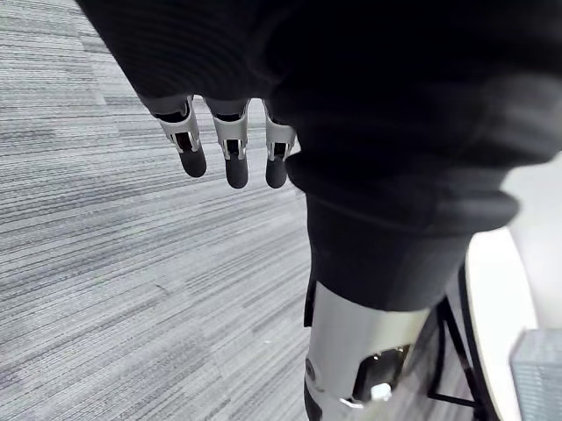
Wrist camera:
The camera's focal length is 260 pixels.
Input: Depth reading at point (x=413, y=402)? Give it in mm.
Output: Approximately 995mm
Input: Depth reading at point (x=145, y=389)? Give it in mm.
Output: Approximately 480mm
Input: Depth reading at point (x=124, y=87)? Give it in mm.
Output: Approximately 547mm
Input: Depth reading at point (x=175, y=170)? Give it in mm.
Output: Approximately 589mm
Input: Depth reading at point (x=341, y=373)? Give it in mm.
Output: Approximately 71mm
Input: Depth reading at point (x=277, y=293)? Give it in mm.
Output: Approximately 701mm
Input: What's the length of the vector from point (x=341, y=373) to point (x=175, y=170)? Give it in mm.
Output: Approximately 600mm
